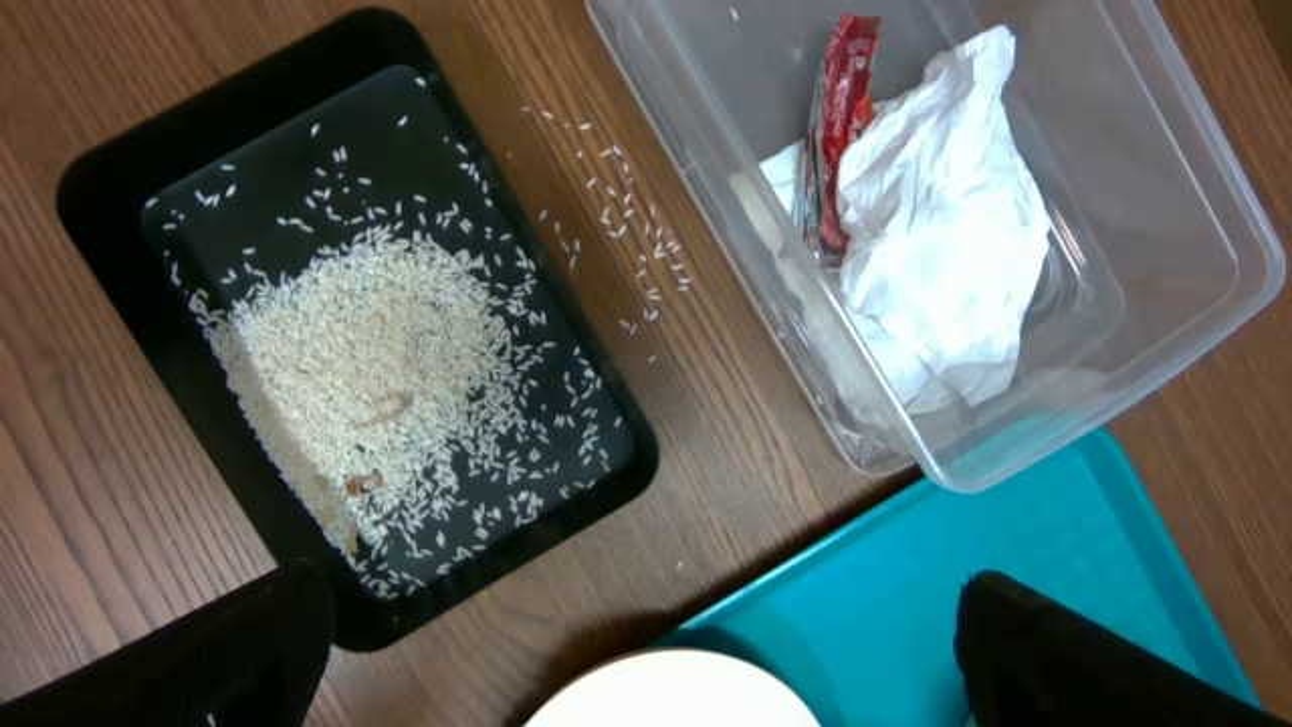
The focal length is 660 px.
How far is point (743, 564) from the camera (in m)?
0.37
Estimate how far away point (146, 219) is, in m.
0.34
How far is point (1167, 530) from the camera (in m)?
0.39
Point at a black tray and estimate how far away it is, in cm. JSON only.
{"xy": [352, 79], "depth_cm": 34.0}
